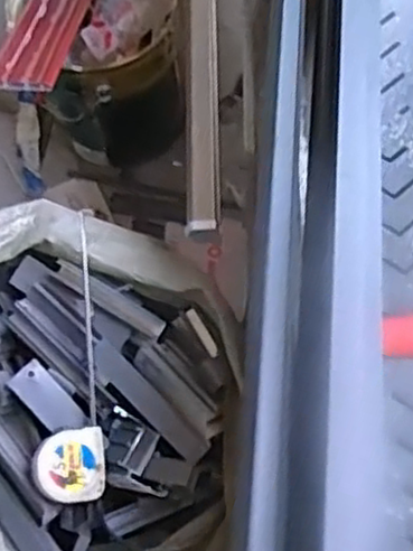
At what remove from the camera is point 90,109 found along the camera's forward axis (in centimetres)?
143.1

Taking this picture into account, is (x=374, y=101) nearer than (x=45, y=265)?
Yes

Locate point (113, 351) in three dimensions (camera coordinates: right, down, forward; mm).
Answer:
(-96, 80, 813)

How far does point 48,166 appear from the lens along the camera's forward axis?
1655mm

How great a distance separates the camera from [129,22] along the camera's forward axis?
1.38 meters

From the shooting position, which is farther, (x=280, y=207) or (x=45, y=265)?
(x=45, y=265)

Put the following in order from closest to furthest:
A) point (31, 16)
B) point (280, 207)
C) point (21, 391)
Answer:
point (280, 207), point (21, 391), point (31, 16)

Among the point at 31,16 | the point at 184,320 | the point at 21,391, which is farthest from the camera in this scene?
the point at 31,16

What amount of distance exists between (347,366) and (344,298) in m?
0.06

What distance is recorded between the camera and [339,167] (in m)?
0.66

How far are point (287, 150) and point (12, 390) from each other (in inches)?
13.73

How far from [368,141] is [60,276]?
1.158 ft

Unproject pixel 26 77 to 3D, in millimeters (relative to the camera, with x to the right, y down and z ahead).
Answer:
(-243, -267, 1094)

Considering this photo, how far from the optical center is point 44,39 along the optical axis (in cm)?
115.9

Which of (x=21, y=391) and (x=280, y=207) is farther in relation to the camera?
(x=21, y=391)

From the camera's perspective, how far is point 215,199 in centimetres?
81.0

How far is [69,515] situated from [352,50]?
1.738 feet

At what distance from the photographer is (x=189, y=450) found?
750 mm

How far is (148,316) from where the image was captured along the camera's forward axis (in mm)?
834

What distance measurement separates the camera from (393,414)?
2.259ft

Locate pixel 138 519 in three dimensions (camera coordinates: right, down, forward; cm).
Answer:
(-6.8, 24.4, 76.8)

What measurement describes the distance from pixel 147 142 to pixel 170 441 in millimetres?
981

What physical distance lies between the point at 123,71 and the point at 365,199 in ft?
2.77
